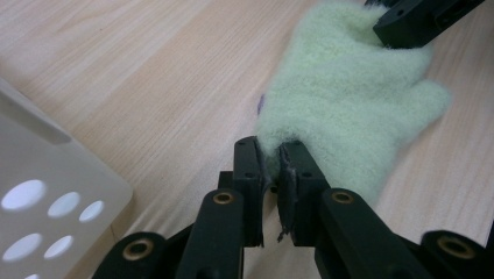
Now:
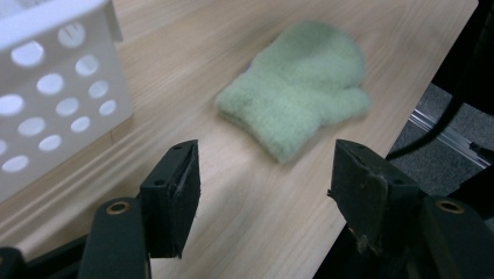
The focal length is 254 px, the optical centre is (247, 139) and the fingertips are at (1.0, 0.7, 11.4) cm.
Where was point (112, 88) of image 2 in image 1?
[86, 194]
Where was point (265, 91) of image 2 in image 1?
[300, 123]
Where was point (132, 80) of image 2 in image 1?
[127, 141]
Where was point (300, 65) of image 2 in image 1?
[340, 70]
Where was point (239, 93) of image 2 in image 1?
[267, 140]
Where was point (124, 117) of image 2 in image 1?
[123, 205]
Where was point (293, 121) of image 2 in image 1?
[356, 156]
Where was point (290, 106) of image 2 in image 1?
[346, 134]
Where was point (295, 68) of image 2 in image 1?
[333, 76]
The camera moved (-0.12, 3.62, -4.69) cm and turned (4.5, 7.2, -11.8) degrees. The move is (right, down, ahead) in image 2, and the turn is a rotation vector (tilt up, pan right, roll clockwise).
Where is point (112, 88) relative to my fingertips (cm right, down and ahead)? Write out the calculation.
Same point in image 1: (86, 194)
Lens distortion: small
With the camera's turn undone = (86, 194) rotated by (-4.5, -7.2, 11.8) degrees = (23, 180)
Disparity in y = 180 − 88 = 92 px
Pixels from centre = 180 − 139 = 41 px
Depth = (focal length × move down − pixels from centre × move ahead) / disparity = (254 × 3.62 − 41 × (-4.69)) / 92 = (919.48 − (-192.29)) / 92 = 1111.77 / 92 = 12.1 cm
Right of the camera = (x − centre x) × depth / focal length = (112 − 247) × 12.1 / 254 = -6.4 cm
Down from the camera = (y − centre y) × depth / focal length = (88 − 139) × 12.1 / 254 = -2.4 cm
From the fingertips = (right, down, depth) − fingertips = (-6.4, -2.4, 12.1) − (1.0, 0.7, 11.4) = (-7.4, -3.1, 0.7) cm
Would closing now pinch that exact spot? no
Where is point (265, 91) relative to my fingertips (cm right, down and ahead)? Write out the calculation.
Same point in image 1: (300, 123)
Lens distortion: small
With the camera's turn undone = (300, 123) rotated by (-4.5, -7.2, 11.8) degrees = (268, 151)
Disparity in y = 151 − 91 = 60 px
Pixels from centre = 151 − 139 = 12 px
Depth = (focal length × move down − pixels from centre × move ahead) / disparity = (254 × 3.62 − 12 × (-4.69)) / 60 = (919.48 − (-56.28)) / 60 = 975.76 / 60 = 16.3 cm
Right of the camera = (x − centre x) × depth / focal length = (265 − 247) × 16.3 / 254 = 1.2 cm
Down from the camera = (y − centre y) × depth / focal length = (91 − 139) × 16.3 / 254 = -3.1 cm
From the fingertips = (right, down, depth) − fingertips = (1.2, -3.1, 16.3) − (1.0, 0.7, 11.4) = (0.2, -3.8, 4.9) cm
Would closing now pinch that exact spot? no
